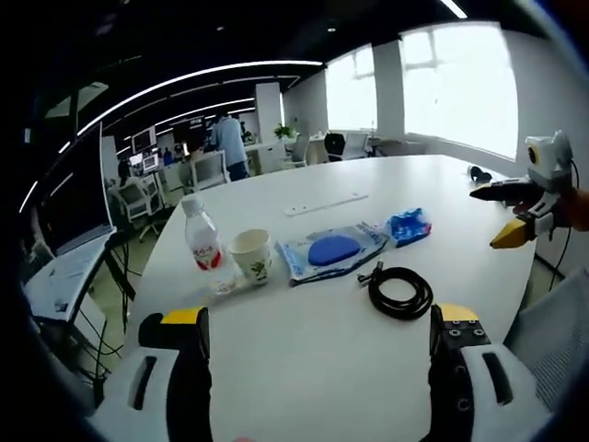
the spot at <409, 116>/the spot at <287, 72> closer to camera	the spot at <409, 116>
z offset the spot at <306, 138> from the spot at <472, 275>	2.0 metres
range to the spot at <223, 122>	2.2 metres
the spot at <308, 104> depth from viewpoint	4.7 metres
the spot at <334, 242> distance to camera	0.4 metres
